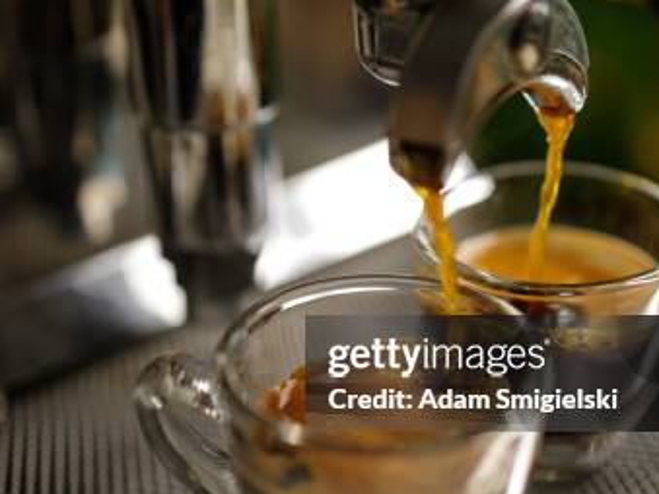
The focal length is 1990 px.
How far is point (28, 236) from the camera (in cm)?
58.6
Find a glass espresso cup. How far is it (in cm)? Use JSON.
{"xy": [335, 467], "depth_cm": 38.4}
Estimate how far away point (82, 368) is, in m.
0.508
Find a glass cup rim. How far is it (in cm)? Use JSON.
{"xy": [313, 294], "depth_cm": 43.3}
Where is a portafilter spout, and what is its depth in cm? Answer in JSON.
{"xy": [481, 70], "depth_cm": 36.6}
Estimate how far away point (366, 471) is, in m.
0.382
